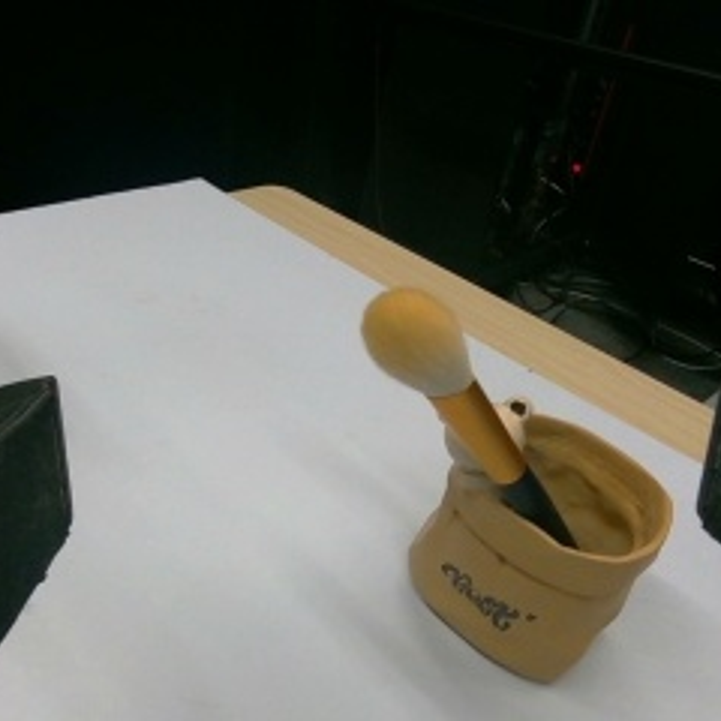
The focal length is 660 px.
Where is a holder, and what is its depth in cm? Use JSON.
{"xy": [524, 593], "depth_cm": 23.0}
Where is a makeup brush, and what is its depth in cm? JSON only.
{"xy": [413, 337], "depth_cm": 16.7}
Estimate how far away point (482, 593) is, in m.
0.24
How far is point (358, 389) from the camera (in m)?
0.40
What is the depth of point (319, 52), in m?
1.48
